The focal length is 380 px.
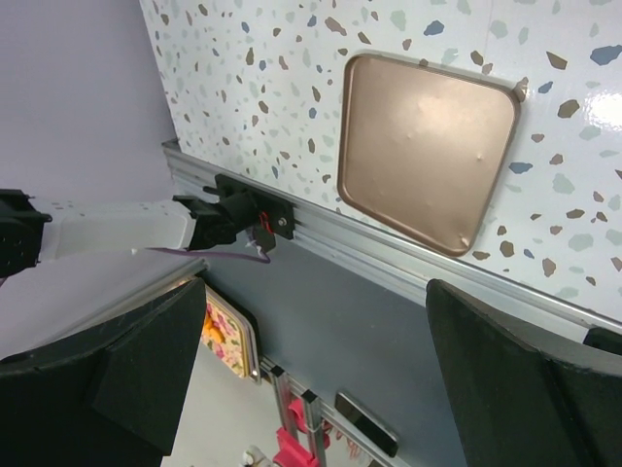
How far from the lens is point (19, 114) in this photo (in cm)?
61.7

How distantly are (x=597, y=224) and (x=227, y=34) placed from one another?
0.497 meters

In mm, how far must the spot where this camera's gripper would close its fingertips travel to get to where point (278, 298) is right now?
649

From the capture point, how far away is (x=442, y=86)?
0.355 metres

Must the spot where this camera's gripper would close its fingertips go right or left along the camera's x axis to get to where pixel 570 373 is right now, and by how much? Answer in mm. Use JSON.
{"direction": "right", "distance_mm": 44}

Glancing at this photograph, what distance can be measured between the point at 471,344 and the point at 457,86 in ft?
1.003

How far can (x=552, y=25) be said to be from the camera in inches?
11.07

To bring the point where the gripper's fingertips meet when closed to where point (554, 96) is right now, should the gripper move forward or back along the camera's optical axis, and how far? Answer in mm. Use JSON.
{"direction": "forward", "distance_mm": 151}

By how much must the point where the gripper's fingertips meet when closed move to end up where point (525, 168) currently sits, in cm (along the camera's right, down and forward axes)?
(18.7, -8.1, 19.2)

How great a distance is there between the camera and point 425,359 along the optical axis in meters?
0.553

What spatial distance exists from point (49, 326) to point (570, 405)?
93.6cm

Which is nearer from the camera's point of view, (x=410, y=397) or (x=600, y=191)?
(x=600, y=191)

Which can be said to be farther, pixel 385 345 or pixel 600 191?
pixel 385 345

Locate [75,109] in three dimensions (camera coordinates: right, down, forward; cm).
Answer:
(-43.2, -23.1, 67.1)

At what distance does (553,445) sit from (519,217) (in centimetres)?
33.7

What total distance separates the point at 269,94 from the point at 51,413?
515 mm

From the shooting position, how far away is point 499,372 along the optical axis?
89 mm

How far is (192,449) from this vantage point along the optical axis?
2.254 m

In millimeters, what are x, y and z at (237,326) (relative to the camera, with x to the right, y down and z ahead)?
(-190, 204, 897)

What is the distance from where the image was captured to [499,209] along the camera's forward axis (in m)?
0.376

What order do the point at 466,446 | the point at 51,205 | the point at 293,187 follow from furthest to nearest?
the point at 293,187 → the point at 51,205 → the point at 466,446

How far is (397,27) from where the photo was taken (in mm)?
361

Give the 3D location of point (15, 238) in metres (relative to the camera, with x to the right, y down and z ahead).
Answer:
(-0.297, -0.001, 0.370)

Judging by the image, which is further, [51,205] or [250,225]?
[250,225]

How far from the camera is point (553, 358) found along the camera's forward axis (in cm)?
7.0

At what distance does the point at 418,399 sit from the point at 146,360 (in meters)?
0.593

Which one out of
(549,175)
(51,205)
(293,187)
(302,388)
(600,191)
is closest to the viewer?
(600,191)
